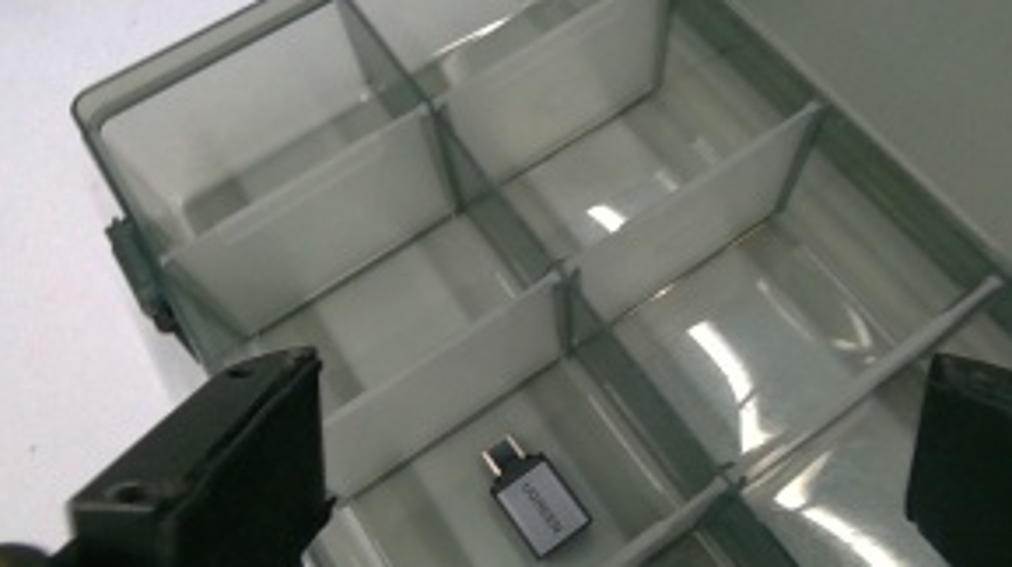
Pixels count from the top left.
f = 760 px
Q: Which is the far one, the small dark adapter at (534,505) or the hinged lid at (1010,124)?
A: The hinged lid
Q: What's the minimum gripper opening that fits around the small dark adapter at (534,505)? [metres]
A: About 0.013 metres
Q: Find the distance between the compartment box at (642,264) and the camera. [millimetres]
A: About 163 millimetres
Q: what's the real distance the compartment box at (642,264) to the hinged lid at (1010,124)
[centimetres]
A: About 10.9 centimetres
